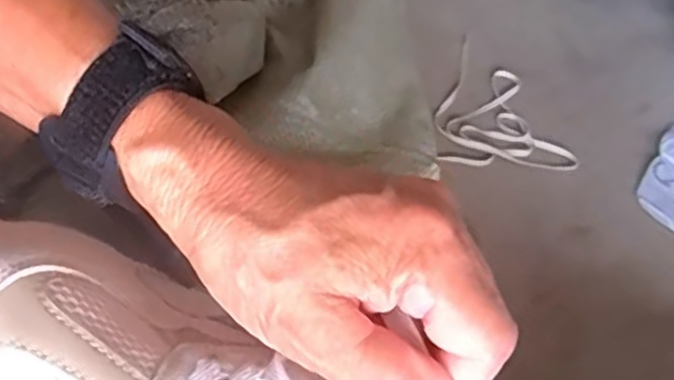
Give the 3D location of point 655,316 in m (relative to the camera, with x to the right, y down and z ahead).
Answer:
(0.320, 0.133, 0.748)

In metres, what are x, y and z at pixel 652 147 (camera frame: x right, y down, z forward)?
(0.380, -0.046, 0.924)

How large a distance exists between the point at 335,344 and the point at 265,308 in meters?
0.02

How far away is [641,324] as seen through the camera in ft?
2.44

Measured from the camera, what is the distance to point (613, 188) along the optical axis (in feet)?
2.92

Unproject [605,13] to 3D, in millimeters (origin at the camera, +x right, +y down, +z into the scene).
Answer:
(381, -249, 1108)

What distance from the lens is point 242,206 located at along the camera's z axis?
202mm

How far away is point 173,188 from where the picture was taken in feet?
0.68

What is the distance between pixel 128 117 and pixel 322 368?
0.10 meters

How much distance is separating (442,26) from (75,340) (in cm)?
91.3

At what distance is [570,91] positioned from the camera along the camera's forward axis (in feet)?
3.37

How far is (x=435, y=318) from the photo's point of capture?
0.674 feet

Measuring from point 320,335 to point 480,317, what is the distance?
47 mm

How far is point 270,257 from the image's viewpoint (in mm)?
197

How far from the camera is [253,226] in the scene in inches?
7.82

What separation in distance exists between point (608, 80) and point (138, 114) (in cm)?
93.2

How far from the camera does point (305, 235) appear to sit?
0.20 meters
